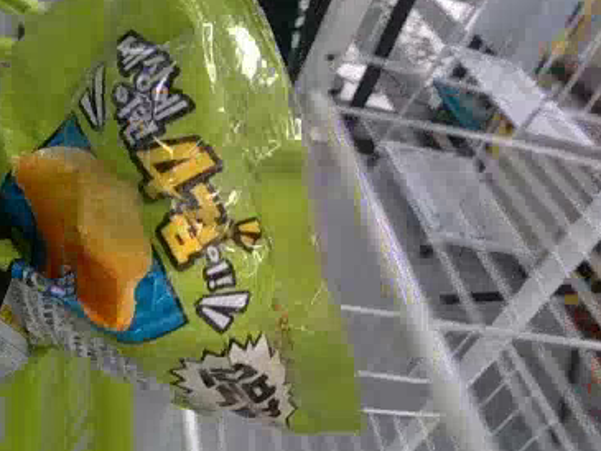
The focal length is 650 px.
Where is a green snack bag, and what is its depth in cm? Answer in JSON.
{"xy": [150, 71], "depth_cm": 15.0}
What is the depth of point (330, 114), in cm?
34.4
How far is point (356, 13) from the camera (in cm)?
33.7
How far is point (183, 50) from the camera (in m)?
0.15
